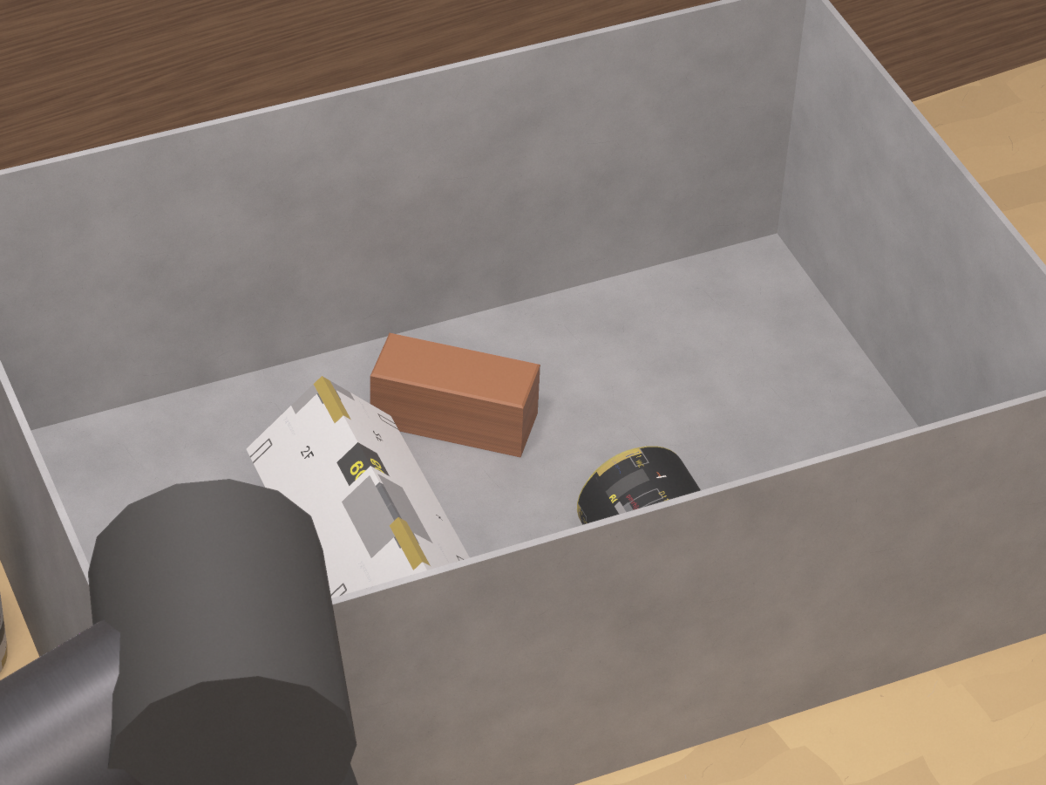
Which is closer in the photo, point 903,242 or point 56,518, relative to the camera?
point 56,518

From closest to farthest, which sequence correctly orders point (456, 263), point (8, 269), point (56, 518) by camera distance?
point (56, 518) → point (8, 269) → point (456, 263)

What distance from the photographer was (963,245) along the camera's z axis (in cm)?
182.5

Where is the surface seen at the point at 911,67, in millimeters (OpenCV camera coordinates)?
(425, -355, 3221)

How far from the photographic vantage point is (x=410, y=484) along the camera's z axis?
1.805m

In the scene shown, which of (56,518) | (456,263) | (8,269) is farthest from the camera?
(456,263)

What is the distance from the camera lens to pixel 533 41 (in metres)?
3.231

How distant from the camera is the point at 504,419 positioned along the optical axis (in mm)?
1896

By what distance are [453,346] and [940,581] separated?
0.371m

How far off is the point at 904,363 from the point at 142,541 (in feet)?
2.495

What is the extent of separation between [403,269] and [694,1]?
55.37 inches

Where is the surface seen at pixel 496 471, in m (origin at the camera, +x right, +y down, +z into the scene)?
(-0.017, 0.051, 1.908)

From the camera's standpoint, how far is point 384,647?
1.573 metres

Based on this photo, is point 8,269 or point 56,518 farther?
point 8,269

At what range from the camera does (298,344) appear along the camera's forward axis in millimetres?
1967

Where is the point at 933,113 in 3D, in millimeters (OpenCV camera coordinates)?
(306, -208, 2195)

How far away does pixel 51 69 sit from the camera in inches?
124.64

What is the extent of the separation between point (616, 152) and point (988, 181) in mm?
325

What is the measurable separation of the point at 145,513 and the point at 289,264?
600 millimetres

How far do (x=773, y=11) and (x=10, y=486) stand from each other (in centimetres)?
59.9

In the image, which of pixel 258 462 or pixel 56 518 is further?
pixel 258 462

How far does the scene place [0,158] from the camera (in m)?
3.057

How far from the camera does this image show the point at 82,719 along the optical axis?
1.280 m
